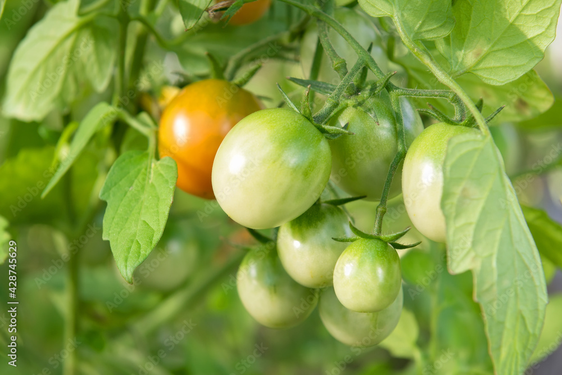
Q: Along the viewing direction, how far away is the small green tomato located at (367, 275)?
1) 0.208 m
2) 0.433 m
A: 1)
Q: Could you estimate how far the orange tomato located at (202, 129) is from the camera?
1) 0.472 m
2) 0.261 m
A: 2)
Q: Estimate how far from the lens the green stem located at (393, 164) is.
1) 0.407 m
2) 0.217 m
3) 0.760 m
4) 0.116 m
A: 2)
Q: Depth to the green tomato located at (271, 168), please.
1) 0.070 m
2) 0.208 m
3) 0.120 m
A: 2)
Q: If I drew a straight line from the orange tomato located at (202, 129) to the green tomato located at (271, 168), how long would it be?
1) 0.019 m
2) 0.034 m
3) 0.107 m
4) 0.060 m
A: 4)
Q: In this image, which is closer: the point at (261, 276) or the point at (474, 167)?
1) the point at (474, 167)
2) the point at (261, 276)
A: 1)
Q: How much larger is the depth of the point at (81, 177) than that of the point at (495, 175)?
1) 0.287 m
2) 0.158 m
3) 0.522 m
A: 2)
